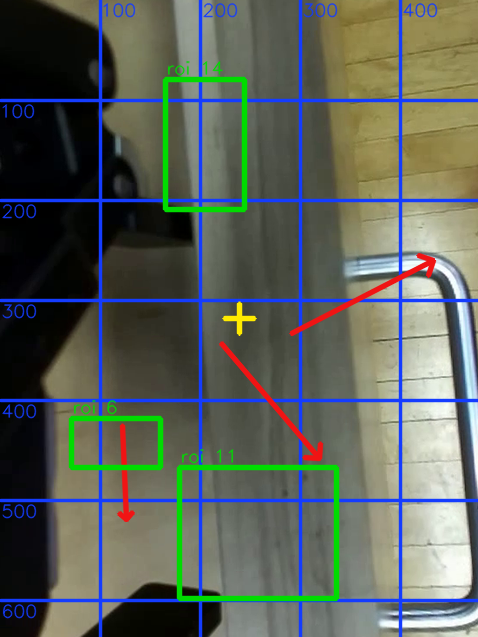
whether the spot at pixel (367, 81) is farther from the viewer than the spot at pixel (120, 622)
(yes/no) Yes
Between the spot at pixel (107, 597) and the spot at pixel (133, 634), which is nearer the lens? The spot at pixel (133, 634)
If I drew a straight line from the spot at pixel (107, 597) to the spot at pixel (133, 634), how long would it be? 10.7cm
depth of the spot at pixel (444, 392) 88.1cm
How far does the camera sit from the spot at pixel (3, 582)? 9.1cm
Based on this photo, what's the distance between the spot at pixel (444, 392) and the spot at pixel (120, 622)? 79.8cm
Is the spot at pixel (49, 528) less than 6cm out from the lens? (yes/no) No
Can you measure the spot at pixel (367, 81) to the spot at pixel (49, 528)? 89.9cm
